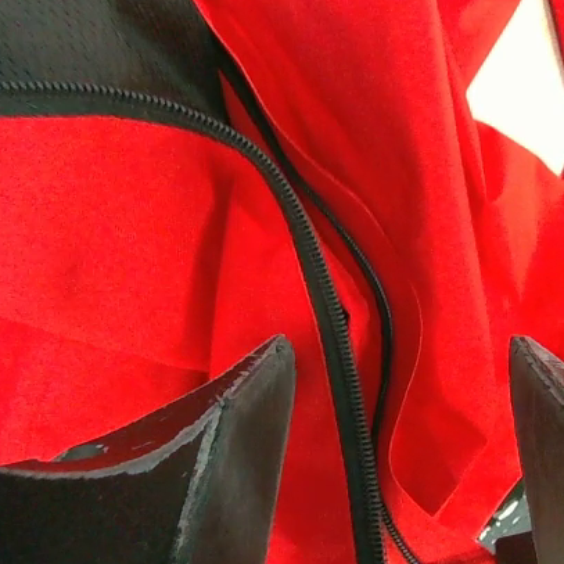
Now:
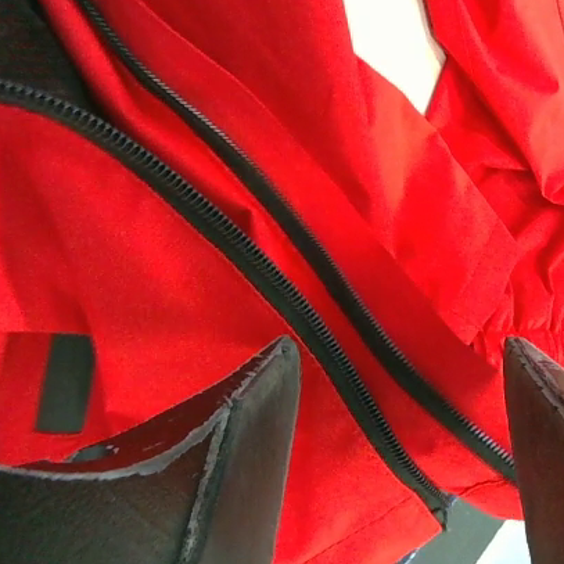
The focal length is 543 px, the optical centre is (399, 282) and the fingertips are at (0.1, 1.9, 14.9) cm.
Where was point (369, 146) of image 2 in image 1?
[495, 211]
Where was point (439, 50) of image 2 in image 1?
out of view
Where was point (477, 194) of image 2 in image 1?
out of view
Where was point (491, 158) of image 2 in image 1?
out of view
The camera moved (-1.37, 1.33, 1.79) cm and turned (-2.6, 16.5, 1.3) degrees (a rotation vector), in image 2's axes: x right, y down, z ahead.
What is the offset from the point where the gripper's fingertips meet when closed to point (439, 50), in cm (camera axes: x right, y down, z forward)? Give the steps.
Same point in image 1: out of view, so can't triangulate
Depth by eye ≈ 30.9 cm
Right of the camera = (x - centre x) · depth / focal length = (439 - 399) · 30.9 / 543 = 2.3 cm
Down from the camera = (y - centre y) · depth / focal length = (50 - 282) · 30.9 / 543 = -13.2 cm
Offset = (right, down, depth) - fingertips = (2.3, -13.2, 30.9) - (0.1, 1.9, 14.9) = (2.2, -15.1, 16.0) cm
Would closing now pinch that exact spot? no
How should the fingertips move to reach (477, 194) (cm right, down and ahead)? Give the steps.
Same point in image 1: out of view, so can't triangulate
Depth by eye ≈ 27.3 cm
Right of the camera = (x - centre x) · depth / focal length = (477 - 399) · 27.3 / 543 = 3.9 cm
Down from the camera = (y - centre y) · depth / focal length = (194 - 282) · 27.3 / 543 = -4.4 cm
Offset = (right, down, depth) - fingertips = (3.9, -4.4, 27.3) - (0.1, 1.9, 14.9) = (3.8, -6.3, 12.4) cm
Would closing now pinch that exact spot? no
